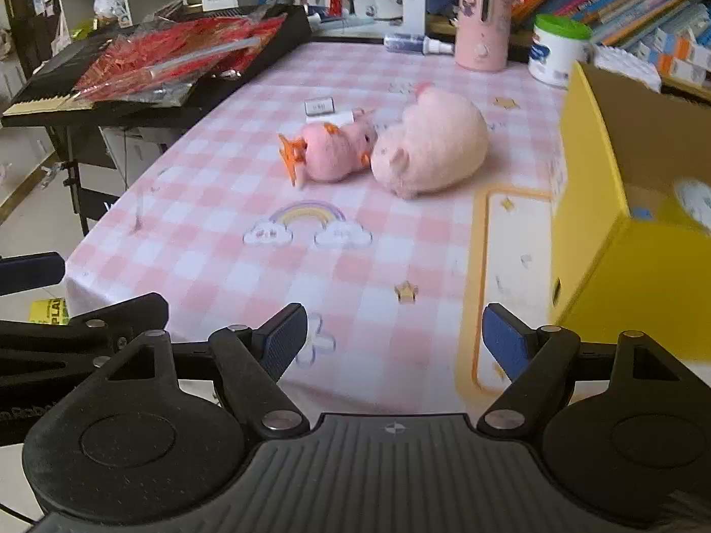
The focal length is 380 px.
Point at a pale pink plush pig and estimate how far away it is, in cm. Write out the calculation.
Location: (438, 144)
Edges: (394, 193), (470, 102)
Span in pixels = sqrt((470 - 394)^2 + (193 - 102)^2) = 119 px
Physical span: about 10.2 cm
Distance from the camera = focal length * physical span / span in pixels = 380 * 10.2 / 119 = 32.6 cm
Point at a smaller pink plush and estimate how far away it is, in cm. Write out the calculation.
Location: (325, 151)
Edges: (324, 122), (334, 181)
Span in pixels = sqrt((334 - 324)^2 + (181 - 122)^2) = 60 px
Physical span: about 5.4 cm
Distance from the camera = focal length * physical span / span in pixels = 380 * 5.4 / 60 = 34.2 cm
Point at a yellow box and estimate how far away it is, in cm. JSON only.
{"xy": [664, 266], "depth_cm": 15.9}
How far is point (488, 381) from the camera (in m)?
0.215
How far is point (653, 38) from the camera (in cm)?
53.8
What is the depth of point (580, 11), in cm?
57.5
